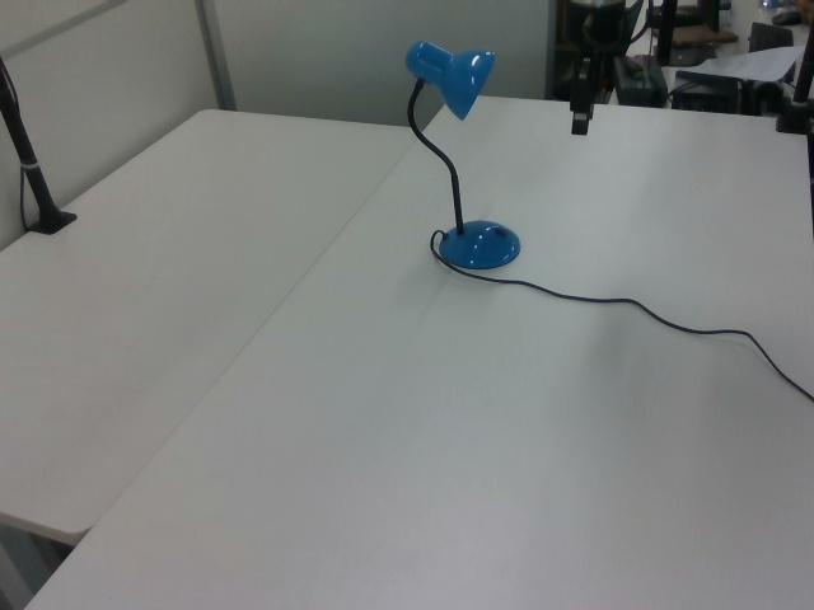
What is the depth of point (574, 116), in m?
1.06
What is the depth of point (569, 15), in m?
0.98
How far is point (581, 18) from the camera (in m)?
0.96
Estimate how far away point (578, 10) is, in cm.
96.5
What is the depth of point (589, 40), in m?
0.98
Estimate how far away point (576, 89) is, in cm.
99.5
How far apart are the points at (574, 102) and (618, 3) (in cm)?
13.1
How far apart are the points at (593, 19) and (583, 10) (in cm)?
1.7
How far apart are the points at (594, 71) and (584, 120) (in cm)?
6.5
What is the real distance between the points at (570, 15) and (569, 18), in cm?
0.4
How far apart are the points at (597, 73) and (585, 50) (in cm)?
4.2
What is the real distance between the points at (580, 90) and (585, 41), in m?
0.06
